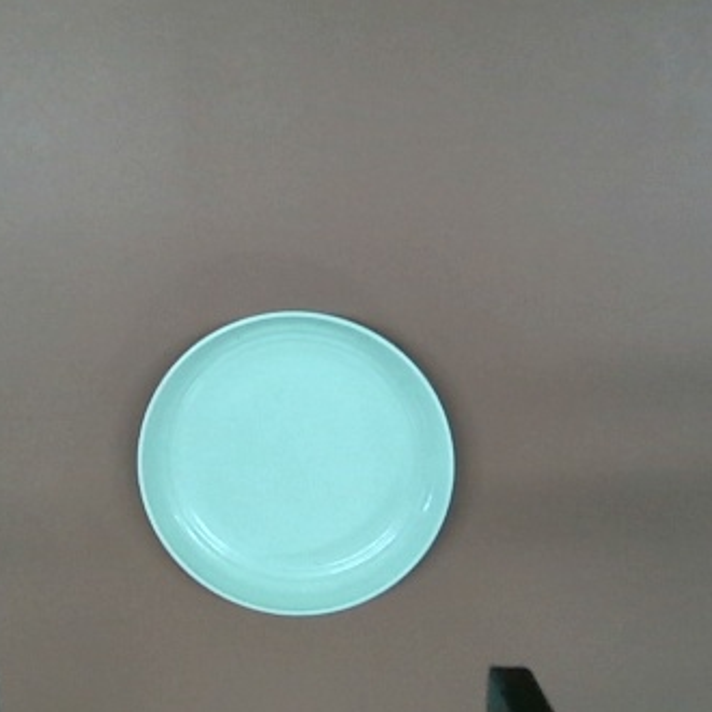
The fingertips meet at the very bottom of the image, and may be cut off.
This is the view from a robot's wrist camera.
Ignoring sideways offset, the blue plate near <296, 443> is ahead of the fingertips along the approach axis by 37.5 centimeters.
